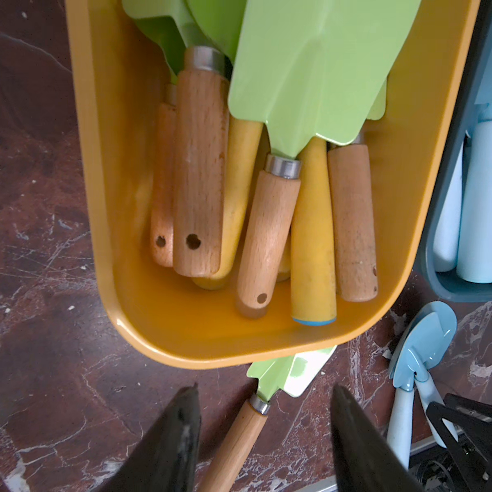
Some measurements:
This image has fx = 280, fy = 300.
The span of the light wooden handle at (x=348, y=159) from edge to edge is 2.2 cm.
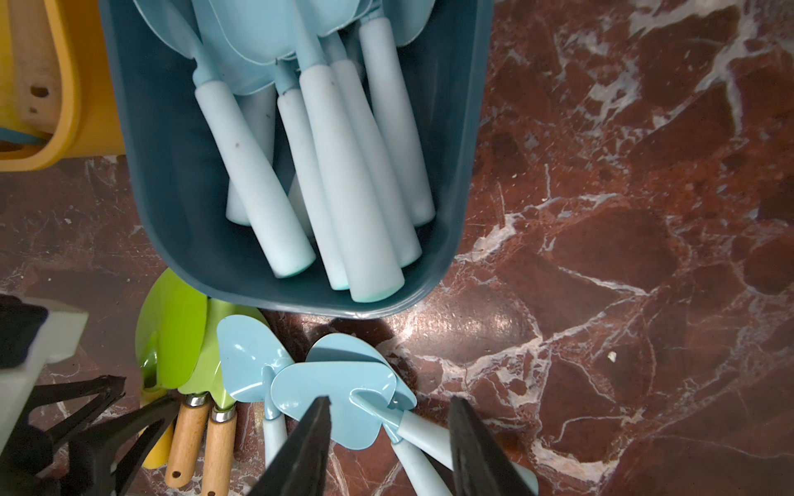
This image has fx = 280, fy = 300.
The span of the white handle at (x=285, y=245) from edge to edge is 2.1 cm.
